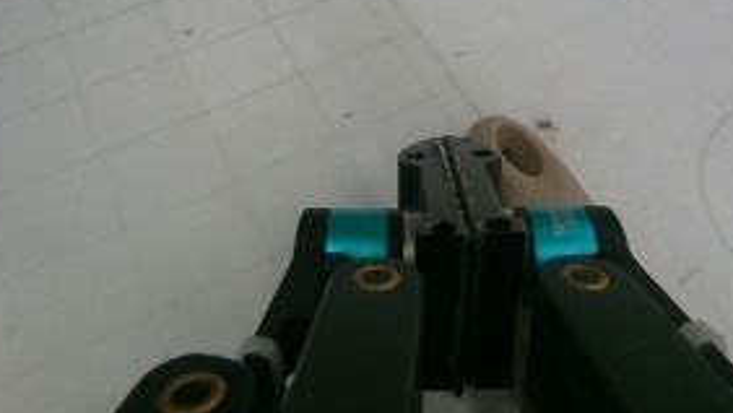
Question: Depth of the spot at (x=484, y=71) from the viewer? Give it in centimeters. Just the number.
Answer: 13.0

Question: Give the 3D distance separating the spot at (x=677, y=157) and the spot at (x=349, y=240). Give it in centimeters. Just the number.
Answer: 8.3

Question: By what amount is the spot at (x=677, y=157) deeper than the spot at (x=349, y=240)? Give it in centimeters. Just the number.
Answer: 4.2

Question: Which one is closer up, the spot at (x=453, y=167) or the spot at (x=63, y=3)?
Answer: spot at (x=453, y=167)

